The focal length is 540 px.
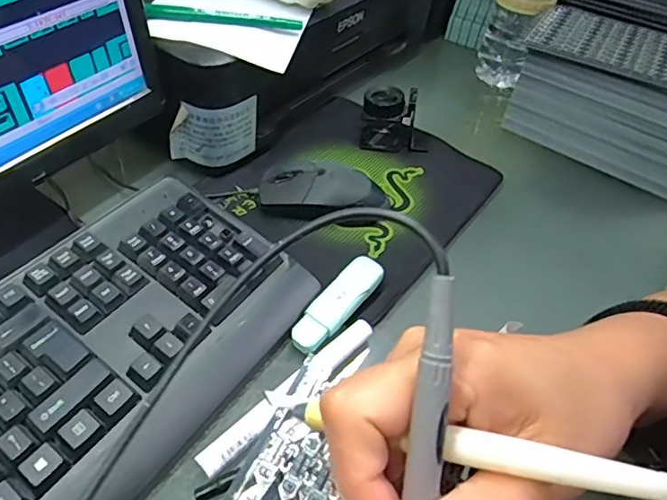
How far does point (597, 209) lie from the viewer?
0.565 m

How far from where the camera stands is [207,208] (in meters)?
0.421

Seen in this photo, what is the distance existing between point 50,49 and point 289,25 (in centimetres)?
19.3

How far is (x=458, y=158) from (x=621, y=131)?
0.483ft

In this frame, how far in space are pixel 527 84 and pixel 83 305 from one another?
0.456 m

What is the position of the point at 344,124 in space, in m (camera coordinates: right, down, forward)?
(0.011, -0.134, 0.570)

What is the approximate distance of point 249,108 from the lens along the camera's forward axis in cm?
46.4

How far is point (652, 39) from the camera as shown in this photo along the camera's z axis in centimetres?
54.0

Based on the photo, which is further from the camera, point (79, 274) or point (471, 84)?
point (471, 84)

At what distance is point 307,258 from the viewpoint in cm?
41.7

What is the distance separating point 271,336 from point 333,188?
0.471 feet

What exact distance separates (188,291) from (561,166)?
0.413m

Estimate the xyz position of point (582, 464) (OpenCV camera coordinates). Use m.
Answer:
(0.069, 0.060, 0.162)

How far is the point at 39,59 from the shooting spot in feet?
1.121

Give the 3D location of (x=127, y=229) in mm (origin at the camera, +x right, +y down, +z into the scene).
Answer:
(-150, -15, 384)

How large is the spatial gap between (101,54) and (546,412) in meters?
0.368

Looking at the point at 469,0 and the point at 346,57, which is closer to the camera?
the point at 346,57

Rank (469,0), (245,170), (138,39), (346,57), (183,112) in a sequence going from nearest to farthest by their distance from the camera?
(138,39), (183,112), (245,170), (346,57), (469,0)

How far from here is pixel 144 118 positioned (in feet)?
1.476

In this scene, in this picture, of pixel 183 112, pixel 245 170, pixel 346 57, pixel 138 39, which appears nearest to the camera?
pixel 138 39

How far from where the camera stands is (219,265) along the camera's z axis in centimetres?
38.1

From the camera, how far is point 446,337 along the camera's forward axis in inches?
6.27

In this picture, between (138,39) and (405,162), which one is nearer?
(138,39)
